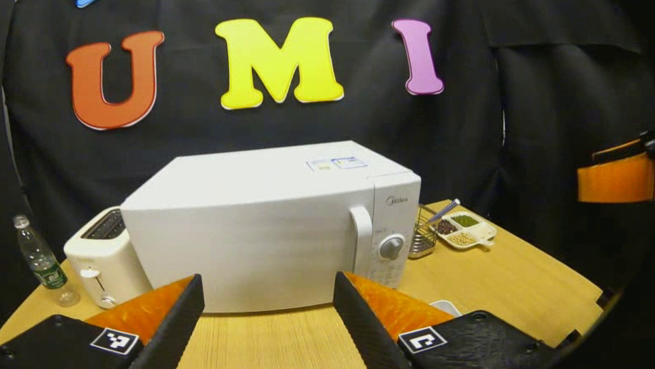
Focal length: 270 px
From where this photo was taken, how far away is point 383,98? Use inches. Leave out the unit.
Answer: 29.9
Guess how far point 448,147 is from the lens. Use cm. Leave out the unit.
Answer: 87.7
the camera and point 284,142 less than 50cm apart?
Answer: no
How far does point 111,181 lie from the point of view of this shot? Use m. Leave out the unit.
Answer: 0.549
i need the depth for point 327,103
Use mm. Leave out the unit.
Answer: 727
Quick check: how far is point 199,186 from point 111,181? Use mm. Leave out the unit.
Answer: 461
